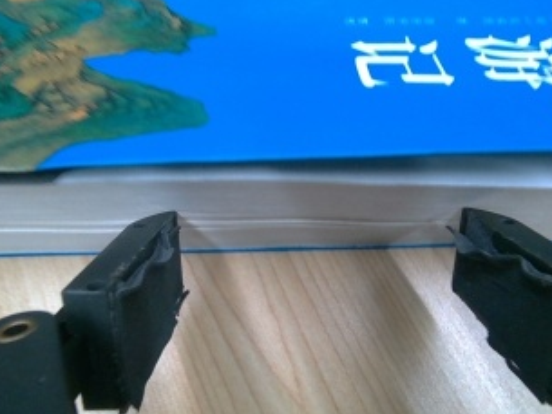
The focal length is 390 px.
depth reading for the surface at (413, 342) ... 10.8 cm
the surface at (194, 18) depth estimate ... 9.6 cm
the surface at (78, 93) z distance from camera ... 9.8 cm
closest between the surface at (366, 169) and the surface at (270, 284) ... the surface at (366, 169)
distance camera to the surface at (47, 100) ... 9.6 cm
